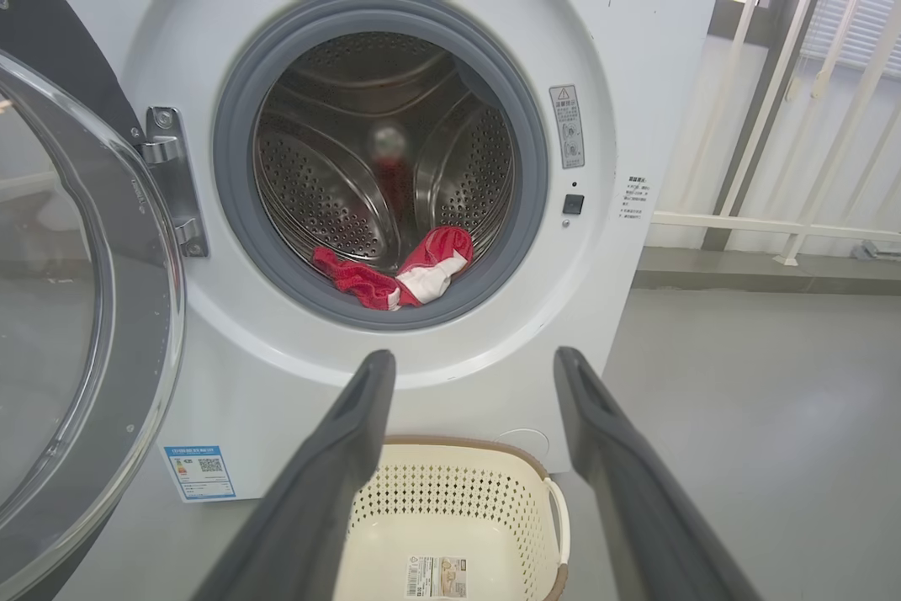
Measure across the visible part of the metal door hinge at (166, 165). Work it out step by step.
Real size: about 14.1 cm
Edges: (154, 107), (186, 256)
Size in the image = sqrt((186 - 154)^2 + (256 - 107)^2) = 152 px
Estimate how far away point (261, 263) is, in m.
0.429
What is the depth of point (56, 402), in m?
0.266
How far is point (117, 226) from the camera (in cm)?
25.9
